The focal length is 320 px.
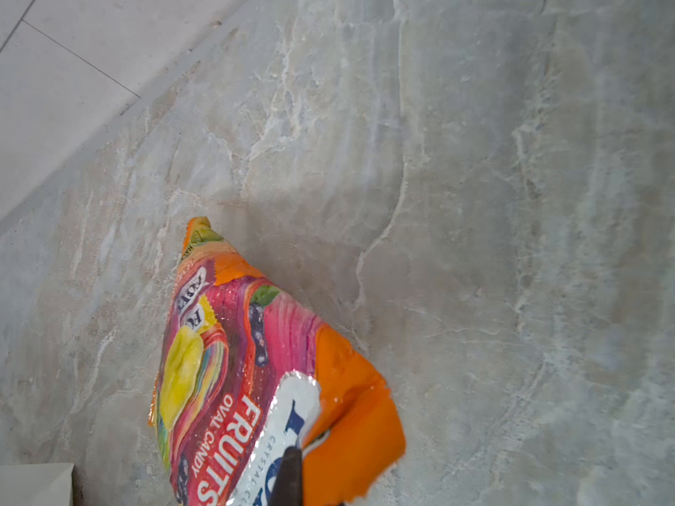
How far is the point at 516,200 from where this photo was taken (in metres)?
0.14

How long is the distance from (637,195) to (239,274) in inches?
5.93

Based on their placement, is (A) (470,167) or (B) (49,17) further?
(B) (49,17)

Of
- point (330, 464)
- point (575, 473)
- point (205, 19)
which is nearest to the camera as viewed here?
point (330, 464)

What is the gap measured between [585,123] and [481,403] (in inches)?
4.28

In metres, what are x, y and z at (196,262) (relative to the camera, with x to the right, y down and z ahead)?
(-0.069, 0.005, 0.150)

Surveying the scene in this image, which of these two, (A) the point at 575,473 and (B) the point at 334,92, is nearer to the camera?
(A) the point at 575,473

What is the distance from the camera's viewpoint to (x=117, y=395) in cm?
22.7

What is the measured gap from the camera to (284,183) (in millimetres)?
189

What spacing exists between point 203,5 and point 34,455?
39.9cm

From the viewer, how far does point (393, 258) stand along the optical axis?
0.16 metres

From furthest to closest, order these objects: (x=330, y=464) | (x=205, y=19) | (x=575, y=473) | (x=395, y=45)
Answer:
(x=205, y=19), (x=395, y=45), (x=575, y=473), (x=330, y=464)

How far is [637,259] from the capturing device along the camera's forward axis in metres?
0.12

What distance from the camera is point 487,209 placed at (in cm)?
14.5

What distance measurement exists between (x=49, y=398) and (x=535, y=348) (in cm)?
38.1

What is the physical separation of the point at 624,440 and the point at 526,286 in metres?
0.06

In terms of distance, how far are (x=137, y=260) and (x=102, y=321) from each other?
0.06 m

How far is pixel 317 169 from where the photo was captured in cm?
18.1

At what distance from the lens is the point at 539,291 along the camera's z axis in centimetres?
13.4

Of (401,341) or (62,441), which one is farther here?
(62,441)

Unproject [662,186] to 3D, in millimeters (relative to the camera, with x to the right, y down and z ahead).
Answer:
(110, -21, 126)

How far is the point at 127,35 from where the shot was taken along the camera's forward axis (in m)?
0.24

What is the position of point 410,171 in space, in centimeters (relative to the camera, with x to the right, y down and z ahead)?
(3.3, -3.5, 16.0)
